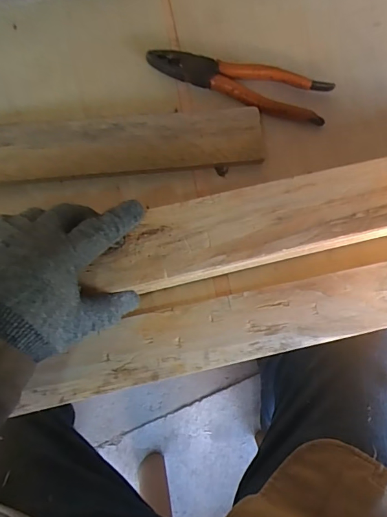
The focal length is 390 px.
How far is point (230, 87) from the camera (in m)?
0.41
